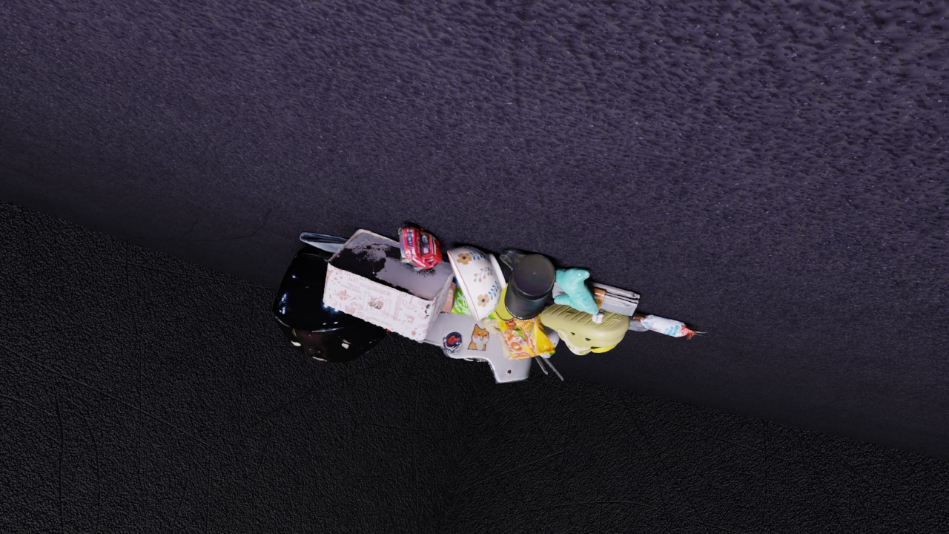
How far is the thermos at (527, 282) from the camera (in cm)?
104.3
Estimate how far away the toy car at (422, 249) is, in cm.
99.2
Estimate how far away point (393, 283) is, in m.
1.055
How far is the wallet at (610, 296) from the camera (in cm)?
105.1
